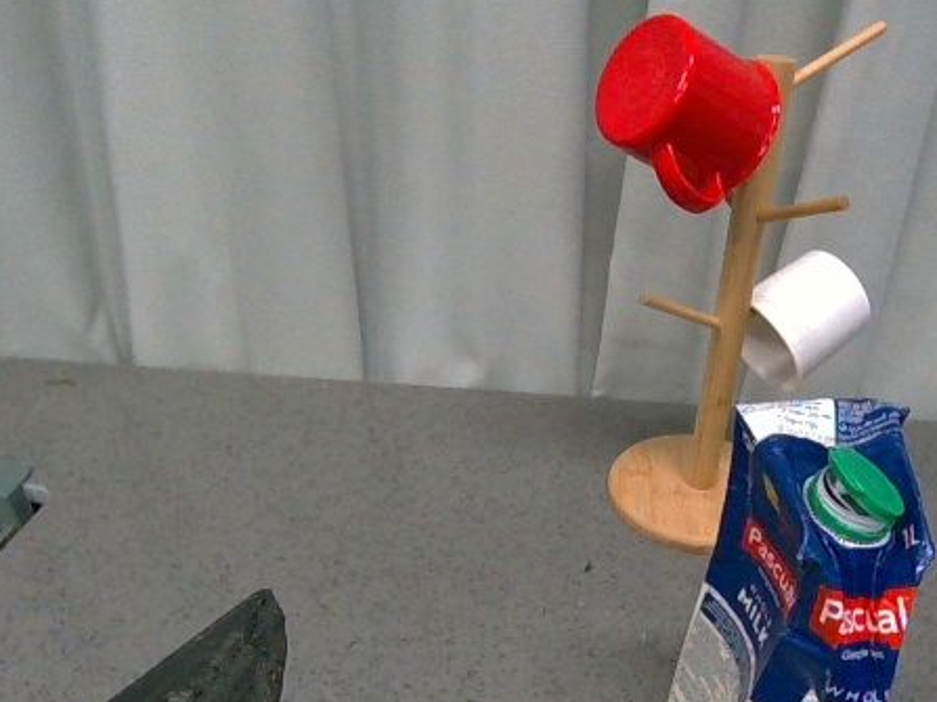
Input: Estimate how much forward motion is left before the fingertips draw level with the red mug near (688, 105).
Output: About 34.7 cm.
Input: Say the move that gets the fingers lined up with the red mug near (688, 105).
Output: 5.6 cm to the right, then 1.9 cm up.
